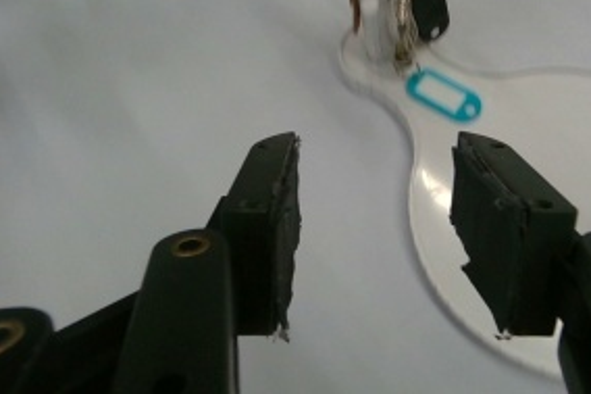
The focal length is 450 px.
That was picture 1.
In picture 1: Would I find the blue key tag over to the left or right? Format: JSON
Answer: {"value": "right"}
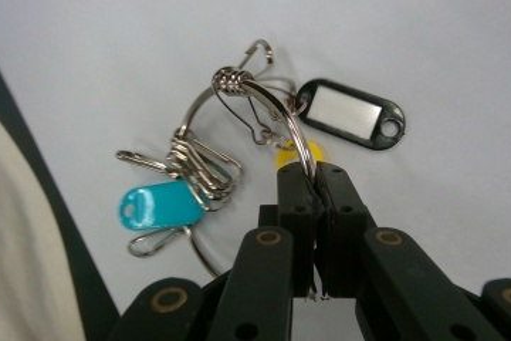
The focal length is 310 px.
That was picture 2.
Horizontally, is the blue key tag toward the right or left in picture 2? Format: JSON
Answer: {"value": "left"}
